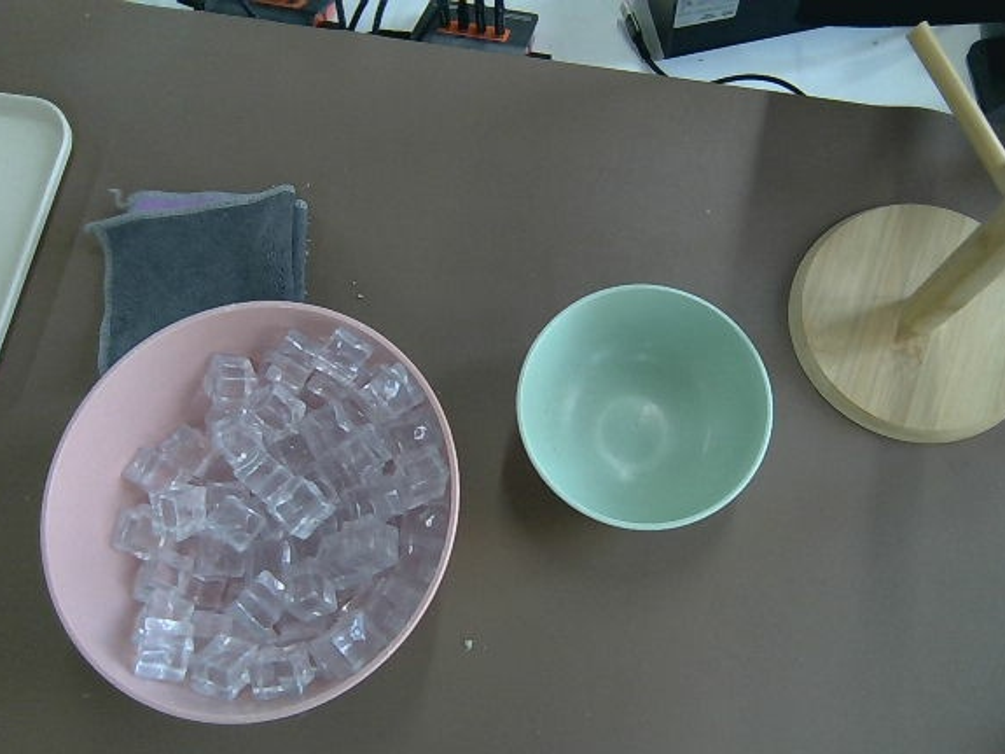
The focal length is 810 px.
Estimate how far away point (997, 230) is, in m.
0.37
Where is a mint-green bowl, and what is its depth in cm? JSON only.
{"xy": [642, 389], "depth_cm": 47.3}
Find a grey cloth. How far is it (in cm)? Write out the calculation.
Location: (184, 252)
Opposite edges: (106, 283), (305, 267)
Size in pixels = √((305 - 106)² + (283 - 267)²) = 200 px
True size ≈ 12.6 cm
Distance from the camera = focal length · true size / size in pixels = 810 · 12.6 / 200 = 51.0 cm
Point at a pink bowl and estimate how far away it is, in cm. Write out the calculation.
Location: (145, 394)
Opposite edges: (109, 371), (391, 653)
Size in pixels = √((391 - 109)² + (653 - 371)²) = 399 px
True size ≈ 19.6 cm
Distance from the camera = focal length · true size / size in pixels = 810 · 19.6 / 399 = 39.8 cm
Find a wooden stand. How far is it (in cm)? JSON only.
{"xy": [914, 301], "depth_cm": 46.1}
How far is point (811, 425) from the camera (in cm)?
47.9
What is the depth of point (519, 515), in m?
0.47
